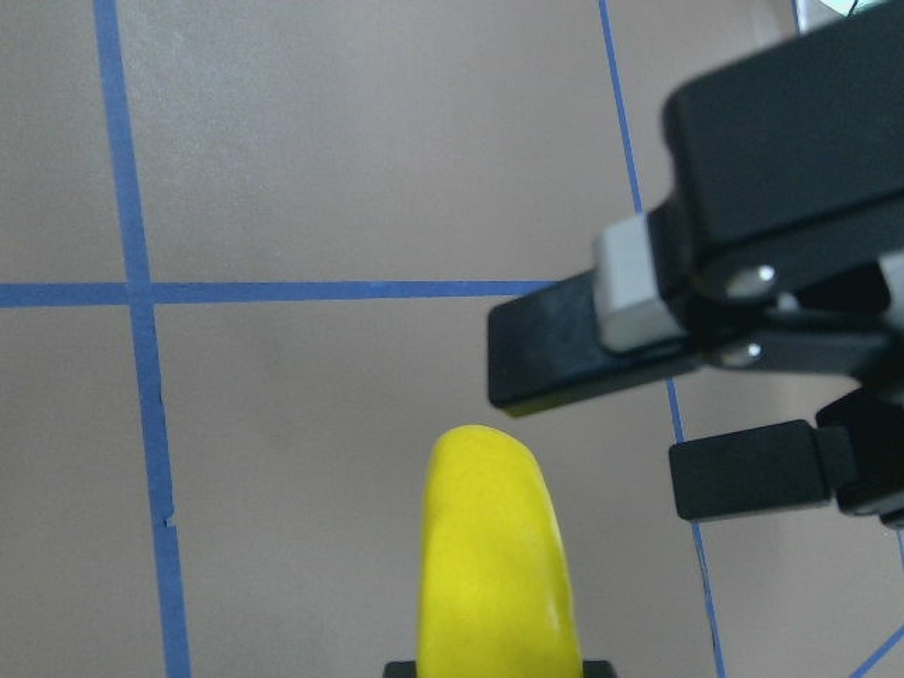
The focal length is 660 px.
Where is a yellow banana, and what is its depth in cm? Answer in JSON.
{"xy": [497, 617], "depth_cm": 13.6}
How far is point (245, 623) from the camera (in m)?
0.30
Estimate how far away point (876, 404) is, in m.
0.14
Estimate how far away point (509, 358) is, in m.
0.14
